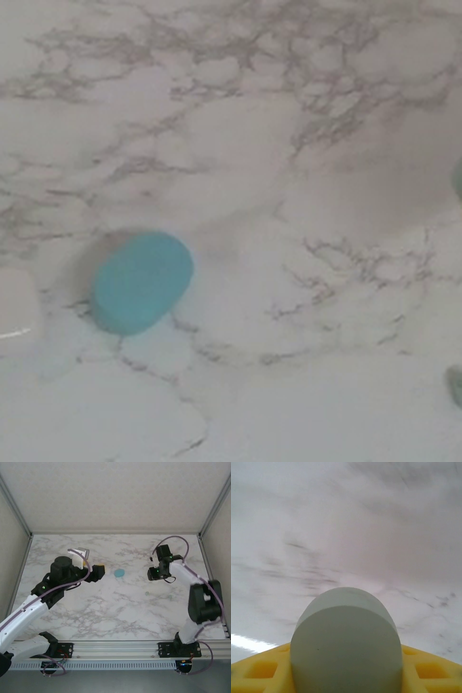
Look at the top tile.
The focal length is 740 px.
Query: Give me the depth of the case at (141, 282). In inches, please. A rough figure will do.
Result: 15 in
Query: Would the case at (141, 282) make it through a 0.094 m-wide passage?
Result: yes
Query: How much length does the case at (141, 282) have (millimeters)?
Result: 61 mm
